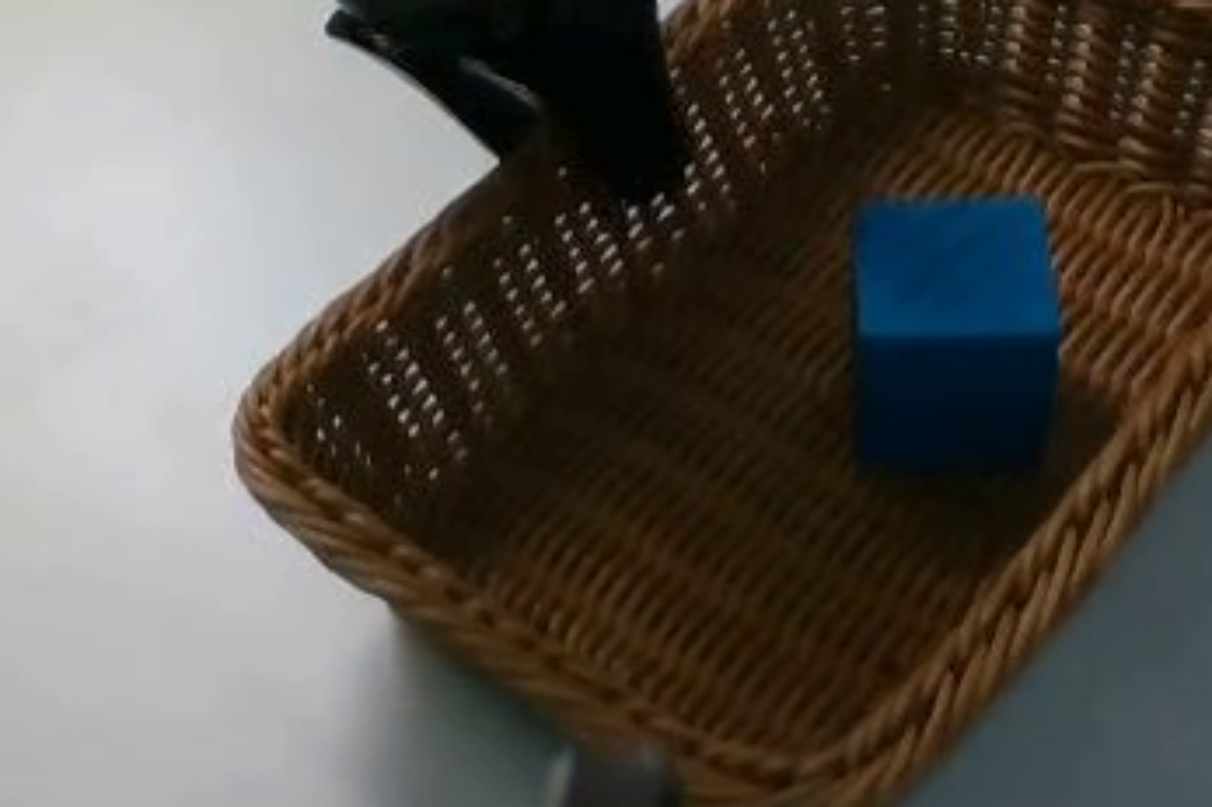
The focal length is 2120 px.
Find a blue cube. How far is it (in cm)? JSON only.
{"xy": [955, 277], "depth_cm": 53.8}
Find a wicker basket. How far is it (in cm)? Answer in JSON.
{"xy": [560, 434], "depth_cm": 58.6}
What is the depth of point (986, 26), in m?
0.651
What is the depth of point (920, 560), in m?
0.546
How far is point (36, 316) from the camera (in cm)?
65.0
